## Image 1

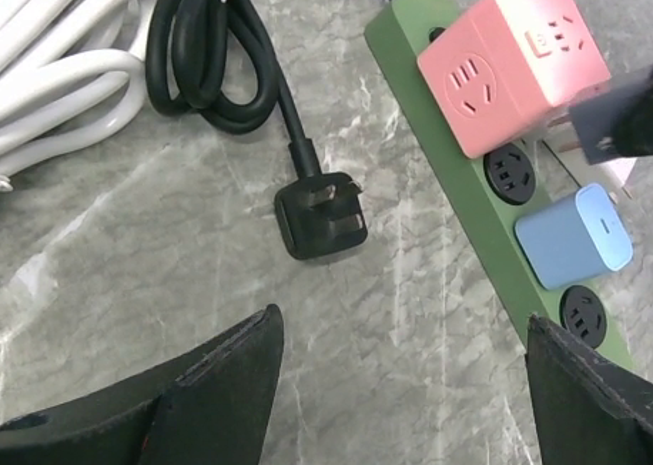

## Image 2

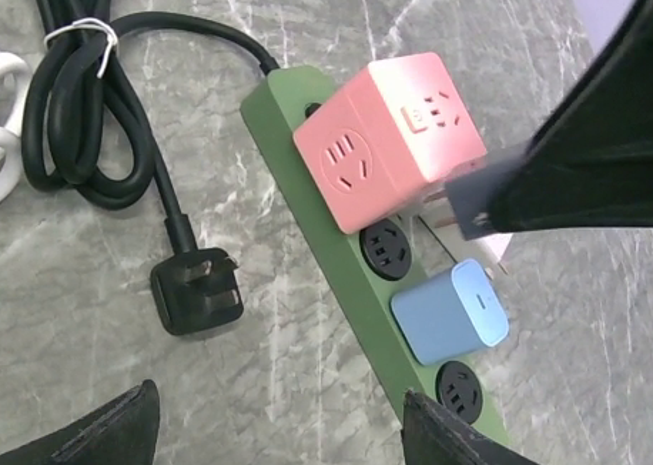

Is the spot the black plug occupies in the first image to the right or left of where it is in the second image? Right.
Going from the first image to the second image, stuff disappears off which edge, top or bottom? Bottom.
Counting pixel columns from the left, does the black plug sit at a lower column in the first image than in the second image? No.
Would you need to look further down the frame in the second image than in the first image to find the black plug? Yes.
